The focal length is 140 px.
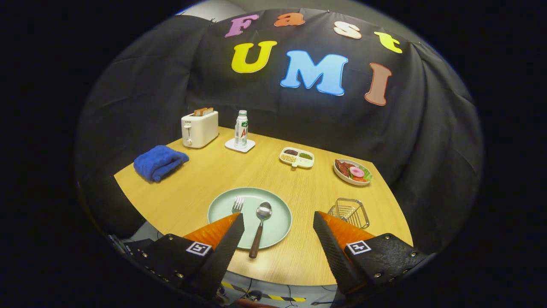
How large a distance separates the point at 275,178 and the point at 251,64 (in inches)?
31.12

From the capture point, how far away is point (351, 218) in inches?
13.36

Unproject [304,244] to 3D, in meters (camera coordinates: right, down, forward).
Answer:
(0.063, 0.222, 0.261)

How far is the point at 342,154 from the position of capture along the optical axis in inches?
30.42

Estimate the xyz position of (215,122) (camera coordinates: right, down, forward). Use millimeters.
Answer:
(-331, -232, 677)

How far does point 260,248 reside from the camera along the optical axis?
0.752 ft

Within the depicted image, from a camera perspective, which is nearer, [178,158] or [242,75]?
[178,158]

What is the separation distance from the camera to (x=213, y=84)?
799 millimetres

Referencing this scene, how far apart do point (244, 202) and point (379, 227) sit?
1.399 ft

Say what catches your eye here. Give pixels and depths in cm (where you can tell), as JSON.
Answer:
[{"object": "fork", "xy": [237, 205], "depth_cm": 33.8}, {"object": "round plate", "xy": [273, 226], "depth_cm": 29.5}, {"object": "wire cutlery holder", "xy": [350, 213]}]

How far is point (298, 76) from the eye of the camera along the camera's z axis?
2.082ft

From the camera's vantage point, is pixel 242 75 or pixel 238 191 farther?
pixel 242 75

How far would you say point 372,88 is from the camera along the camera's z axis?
1.738ft

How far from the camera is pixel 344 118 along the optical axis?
2.207ft

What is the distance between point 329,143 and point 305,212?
54.5 centimetres

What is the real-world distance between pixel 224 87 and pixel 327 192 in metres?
0.946

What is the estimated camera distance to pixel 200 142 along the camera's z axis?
1.872ft

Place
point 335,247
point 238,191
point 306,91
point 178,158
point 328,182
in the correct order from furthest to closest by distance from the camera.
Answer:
point 306,91 → point 328,182 → point 178,158 → point 238,191 → point 335,247
